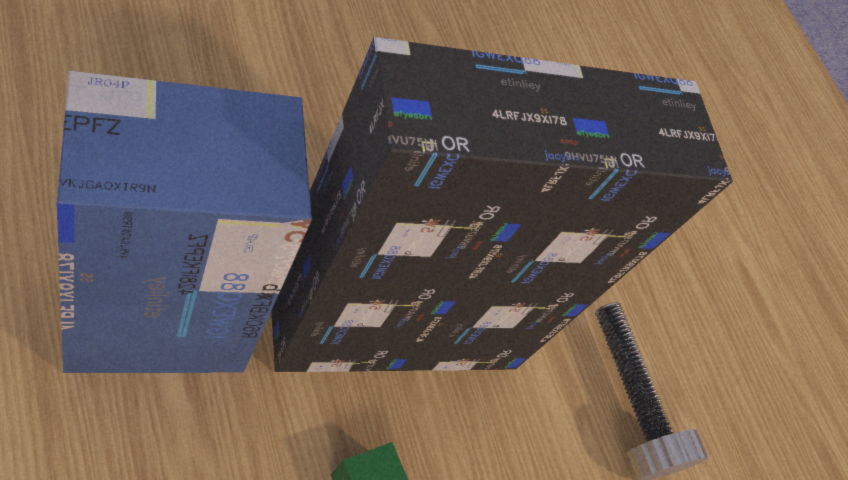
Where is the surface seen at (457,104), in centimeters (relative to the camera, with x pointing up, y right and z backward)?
(5.5, 1.4, -34.3)

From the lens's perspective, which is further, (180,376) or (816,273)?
(816,273)

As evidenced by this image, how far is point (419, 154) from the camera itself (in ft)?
1.063

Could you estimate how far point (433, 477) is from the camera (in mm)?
509

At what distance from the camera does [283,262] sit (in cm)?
38.6

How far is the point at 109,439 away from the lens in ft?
1.499

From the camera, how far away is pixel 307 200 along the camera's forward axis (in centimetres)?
35.8

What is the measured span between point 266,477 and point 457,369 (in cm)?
14.2

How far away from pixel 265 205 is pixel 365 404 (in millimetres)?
205

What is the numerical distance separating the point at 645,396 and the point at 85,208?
37.8 centimetres

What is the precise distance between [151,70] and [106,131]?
263mm

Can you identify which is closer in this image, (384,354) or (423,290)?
(423,290)

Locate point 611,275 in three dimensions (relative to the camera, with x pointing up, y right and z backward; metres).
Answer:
(-0.019, 0.101, -0.450)

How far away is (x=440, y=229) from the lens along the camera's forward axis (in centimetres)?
37.9

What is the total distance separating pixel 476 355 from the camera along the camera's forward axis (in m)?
0.530

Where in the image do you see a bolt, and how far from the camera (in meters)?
(644, 402), 0.551 meters

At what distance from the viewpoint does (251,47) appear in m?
0.627
